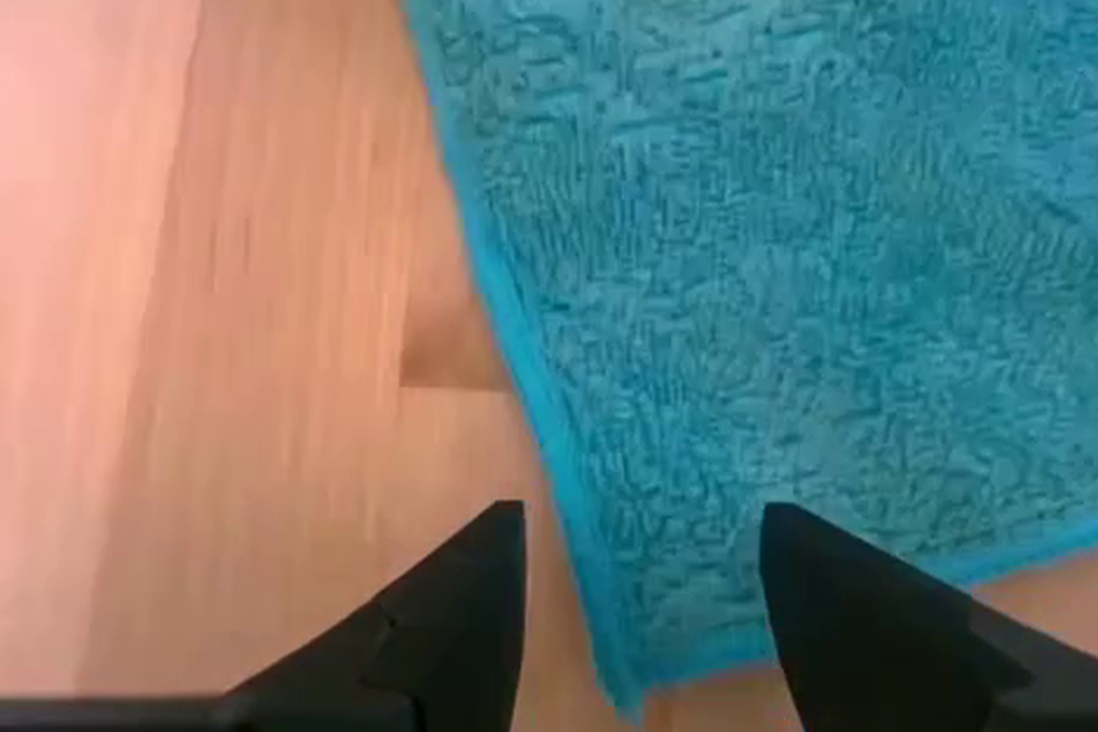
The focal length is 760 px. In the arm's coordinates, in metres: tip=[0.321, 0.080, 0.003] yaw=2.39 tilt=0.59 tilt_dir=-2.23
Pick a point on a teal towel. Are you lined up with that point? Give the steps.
Teal towel: pixel (897, 235)
Spot straight below the gripper: (651, 553)
Gap right in the picture ~ 0.044 m
Gap up in the picture ~ 0.053 m
Picture right, in the arm's axes = (cos(yaw), sin(yaw)) = (cos(2.39), sin(2.39)) = (-0.731, 0.683)
Picture up, in the arm's axes = (-sin(yaw), cos(yaw)) = (-0.683, -0.731)
Move = gap right * picture right + gap up * picture up = 0.044 * (-0.731, 0.683) + 0.053 * (-0.683, -0.731) = (-0.068, -0.009) m
New position = tip + move = (0.321, 0.080) + (-0.068, -0.009) = (0.253, 0.071) m
Length of the move = sqrt((-0.068)**2 + (-0.009)**2) = 0.069 m
Lined up (within 0.02 m)? 0.069 >= 0.02, so no
